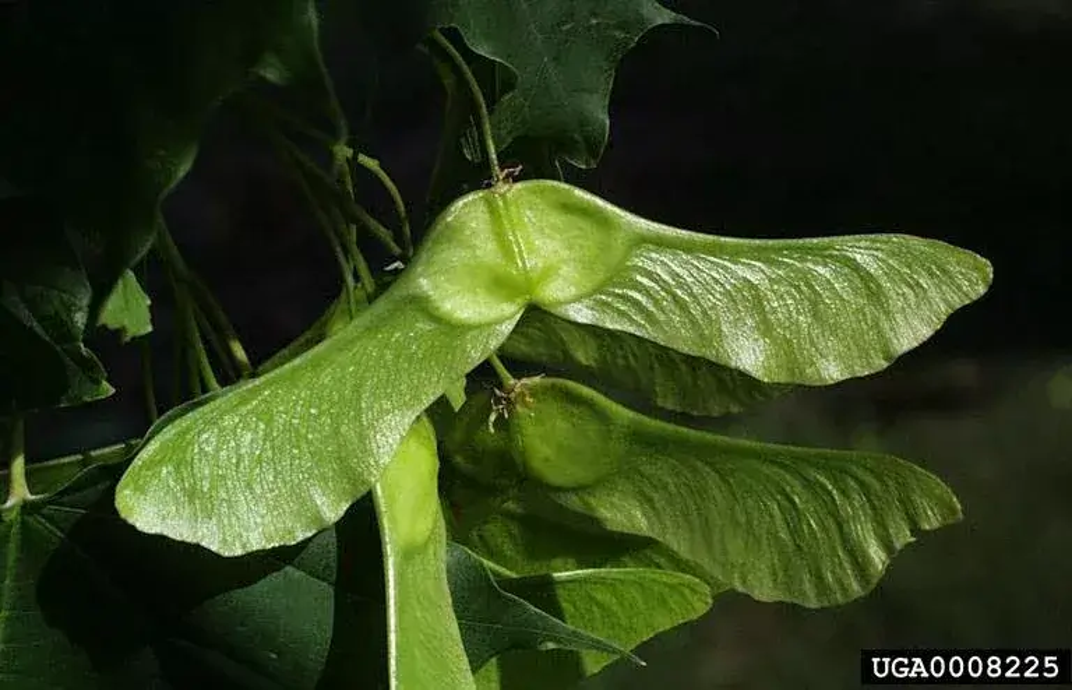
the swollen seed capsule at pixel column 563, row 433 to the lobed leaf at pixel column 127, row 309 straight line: 0.04 meters
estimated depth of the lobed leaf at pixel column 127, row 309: 0.21 meters
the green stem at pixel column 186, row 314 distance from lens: 0.21 meters
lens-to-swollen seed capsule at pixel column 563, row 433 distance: 0.21 meters
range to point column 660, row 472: 0.21 meters
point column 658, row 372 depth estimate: 0.21 meters
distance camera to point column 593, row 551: 0.22 meters
